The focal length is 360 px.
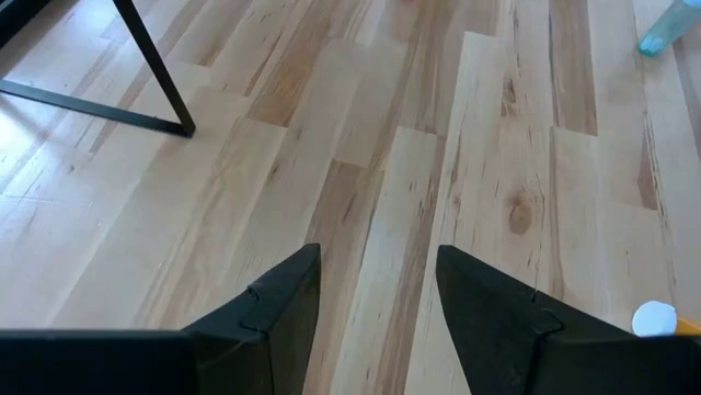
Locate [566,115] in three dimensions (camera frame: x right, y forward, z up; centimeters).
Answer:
(19.5, 32.0, 7.7)

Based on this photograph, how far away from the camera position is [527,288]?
78 mm

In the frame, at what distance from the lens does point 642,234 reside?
0.888ft

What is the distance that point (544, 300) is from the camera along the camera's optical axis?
2.81 inches

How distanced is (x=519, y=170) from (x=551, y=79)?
0.387 ft

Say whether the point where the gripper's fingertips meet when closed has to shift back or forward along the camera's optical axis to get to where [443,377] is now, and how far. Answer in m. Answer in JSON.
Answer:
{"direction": "forward", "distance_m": 0.109}

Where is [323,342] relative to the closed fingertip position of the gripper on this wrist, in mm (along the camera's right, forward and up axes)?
(-29, 114, -71)

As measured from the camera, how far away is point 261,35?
1.121 feet

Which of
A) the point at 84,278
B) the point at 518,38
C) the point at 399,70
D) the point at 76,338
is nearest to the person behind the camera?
the point at 76,338

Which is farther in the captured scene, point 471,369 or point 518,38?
point 518,38

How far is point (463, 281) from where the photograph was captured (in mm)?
87

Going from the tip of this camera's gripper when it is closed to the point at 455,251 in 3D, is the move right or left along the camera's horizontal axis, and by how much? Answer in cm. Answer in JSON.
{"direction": "right", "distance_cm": 1.9}

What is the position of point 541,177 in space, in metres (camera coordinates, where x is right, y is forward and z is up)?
(0.154, 0.289, 0.019)

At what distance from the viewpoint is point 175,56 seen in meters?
0.32

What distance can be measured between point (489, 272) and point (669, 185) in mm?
311

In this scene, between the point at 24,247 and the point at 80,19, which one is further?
the point at 80,19

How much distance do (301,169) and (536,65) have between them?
0.838 ft

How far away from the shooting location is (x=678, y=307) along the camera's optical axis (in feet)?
0.81

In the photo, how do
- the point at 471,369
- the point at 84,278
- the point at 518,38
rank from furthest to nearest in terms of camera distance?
the point at 518,38, the point at 84,278, the point at 471,369

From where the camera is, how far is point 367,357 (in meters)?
0.22

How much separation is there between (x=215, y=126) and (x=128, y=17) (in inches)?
4.23

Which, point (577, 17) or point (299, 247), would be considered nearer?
point (299, 247)

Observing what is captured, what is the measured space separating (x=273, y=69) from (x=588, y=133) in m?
0.29

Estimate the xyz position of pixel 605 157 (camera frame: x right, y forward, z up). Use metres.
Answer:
(0.217, 0.302, 0.037)

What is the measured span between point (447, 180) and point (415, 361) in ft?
0.45

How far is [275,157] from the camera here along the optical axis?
0.923 feet

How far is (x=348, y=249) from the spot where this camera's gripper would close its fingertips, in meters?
0.14
